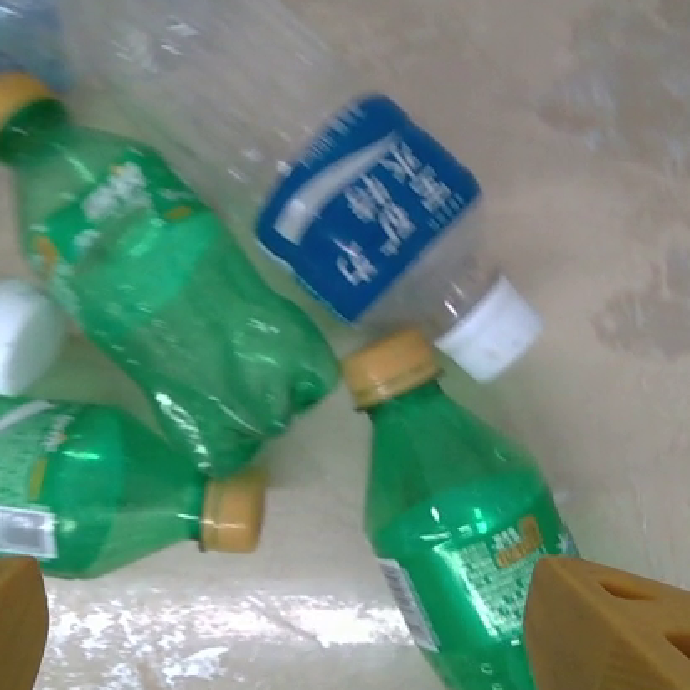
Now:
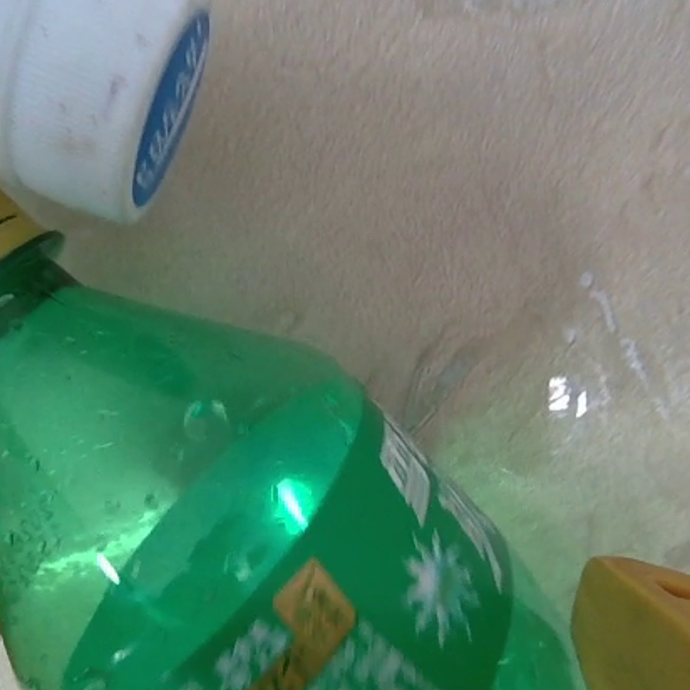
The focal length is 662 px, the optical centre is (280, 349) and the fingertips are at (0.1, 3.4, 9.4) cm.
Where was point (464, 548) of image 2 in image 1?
[573, 547]
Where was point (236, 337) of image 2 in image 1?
[505, 436]
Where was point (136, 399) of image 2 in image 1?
[465, 444]
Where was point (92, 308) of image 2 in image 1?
[449, 406]
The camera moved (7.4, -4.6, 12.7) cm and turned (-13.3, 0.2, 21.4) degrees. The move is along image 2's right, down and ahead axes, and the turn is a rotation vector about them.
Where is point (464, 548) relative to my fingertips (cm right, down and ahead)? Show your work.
Same point in image 1: (573, 547)
Lens distortion: small
Without the rotation = (573, 547) rotated by (13.3, -0.2, -21.4) degrees = (587, 275)
Shift in y = 275 − 548 = -273 px
Pixels from centre = 275 − 349 = -74 px
Depth = (focal length × move down − pixels from centre × move ahead) / shift = (662 × (-4.6) − (-74) × 12.7) / (-273) = (-3045.2 − (-939.8)) / (-273) = -2105.4 / (-273) = 7.7 cm
Right of the camera = (x − centre x) × depth / focal length = (464 − 280) × 7.7 / 662 = 2.1 cm
Down from the camera = (y − centre y) × depth / focal length = (548 − 349) × 7.7 / 662 = 2.3 cm
From the fingertips = (right, down, depth) − fingertips = (2.1, 2.3, 7.7) − (0.1, 3.4, 9.4) = (2.0, -1.1, -1.7) cm
Between the fingers? maybe
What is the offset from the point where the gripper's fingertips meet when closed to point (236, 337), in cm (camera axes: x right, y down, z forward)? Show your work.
Same point in image 1: (505, 436)
Lens distortion: small
Without the rotation = (505, 436) rotated by (13.3, -0.2, -21.4) degrees = (493, 196)
Shift in x = 493 − 236 = 257 px
Pixels from centre = 493 − 280 = 213 px
Depth = (focal length × move right − pixels from centre × move ahead) / shift = (662 × 7.4 − 213 × 12.7) / 257 = (4898.8 − 2705.1) / 257 = 2193.7 / 257 = 8.5 cm
Right of the camera = (x − centre x) × depth / focal length = (236 − 280) × 8.5 / 662 = -0.6 cm
Down from the camera = (y − centre y) × depth / focal length = (337 − 349) × 8.5 / 662 = -0.2 cm
From the fingertips = (right, down, depth) − fingertips = (-0.6, -0.2, 8.5) − (0.1, 3.4, 9.4) = (-0.7, -3.6, -0.9) cm
Between the fingers? no
